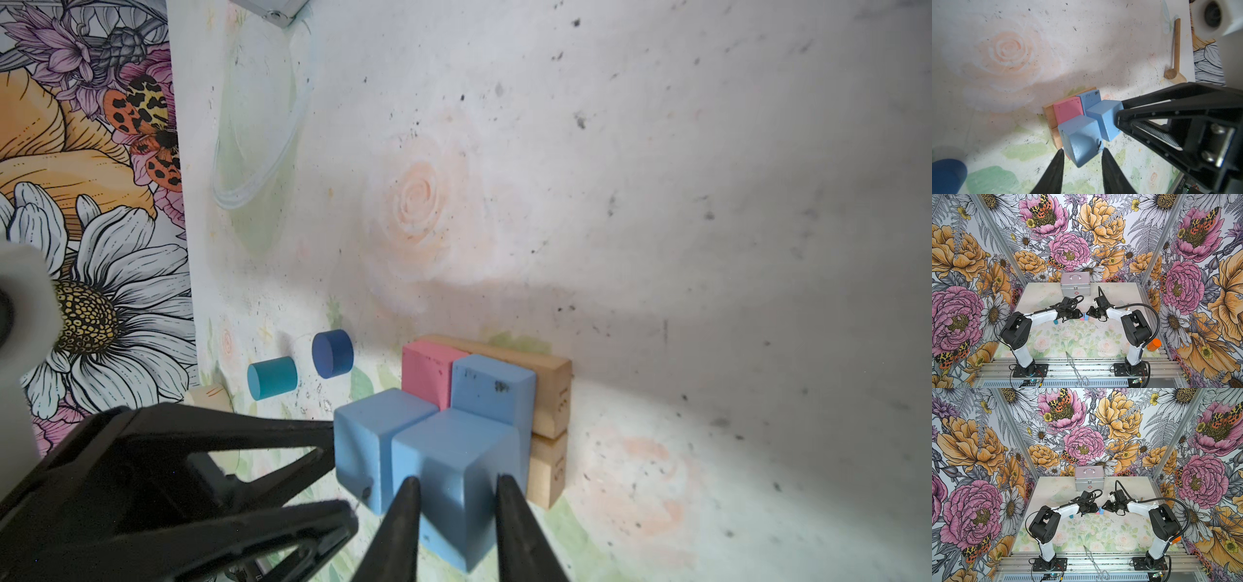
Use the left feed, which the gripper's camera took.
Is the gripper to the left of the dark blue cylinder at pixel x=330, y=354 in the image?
No
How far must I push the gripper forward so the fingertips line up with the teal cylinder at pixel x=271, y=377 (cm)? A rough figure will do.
16
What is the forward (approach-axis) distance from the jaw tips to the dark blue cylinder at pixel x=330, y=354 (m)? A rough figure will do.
0.12
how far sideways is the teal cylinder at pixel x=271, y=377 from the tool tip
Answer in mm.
left 153
